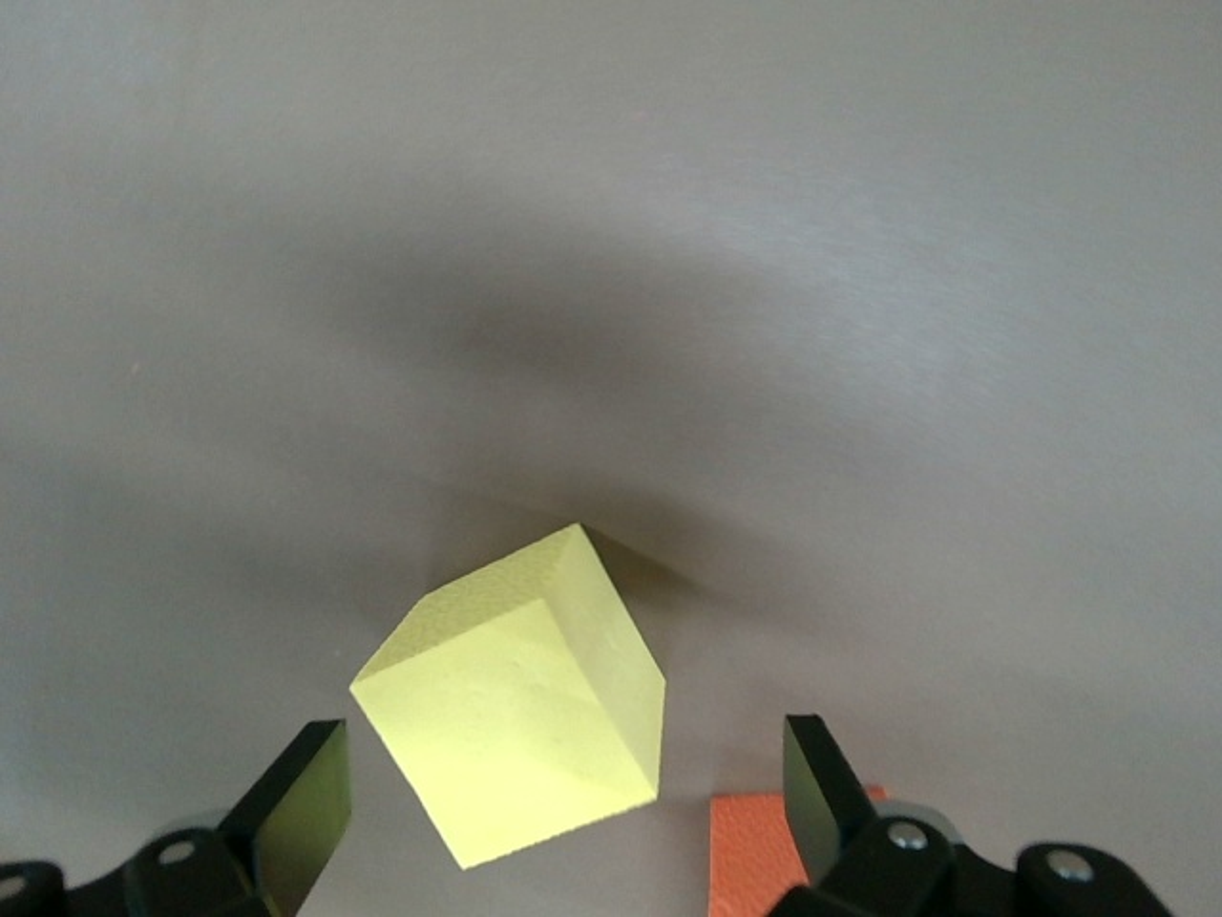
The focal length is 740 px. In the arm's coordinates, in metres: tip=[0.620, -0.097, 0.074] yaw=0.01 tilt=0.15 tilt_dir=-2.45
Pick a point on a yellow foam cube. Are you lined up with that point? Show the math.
Yellow foam cube: pixel (516, 692)
Spot straight below the gripper: (580, 684)
Gap right in the image ≈ -0.017 m
Gap up in the image ≈ -0.003 m
Image right, in the arm's axes = (cos(yaw), sin(yaw)) = (cos(0.01), sin(0.01)) = (1.000, 0.010)
Image up, in the arm's axes = (-sin(yaw), cos(yaw)) = (-0.010, 1.000)
Move = gap right * image right + gap up * image up = -0.017 * (1.000, 0.010) + (-0.003) * (-0.010, 1.000) = (-0.017, -0.003) m
Goal = tip + move = (0.620, -0.097) + (-0.017, -0.003) = (0.603, -0.100) m
Length of the move = sqrt((-0.017)^2 + (-0.003)^2) = 0.017 m
Lined up (within 0.02 m)? 0.017 < 0.02, so yes
